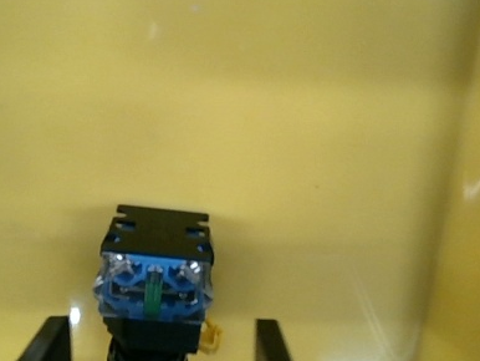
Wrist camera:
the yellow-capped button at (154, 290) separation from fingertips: 27 mm
